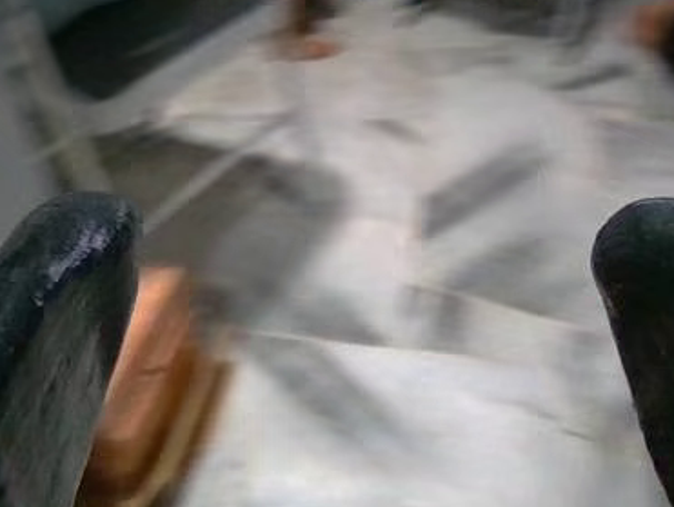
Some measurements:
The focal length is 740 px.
* **pixel column 411, row 440 observed depth (millimetres):** 935
* **measured distance pixel column 411, row 440 to pixel column 415, row 344 (millimetres):** 147
* **foreground pick, pixel column 197, row 313 vs pixel column 653, row 364:** pixel column 653, row 364
* **pixel column 426, row 306 distance to camera (millimetres):** 1085
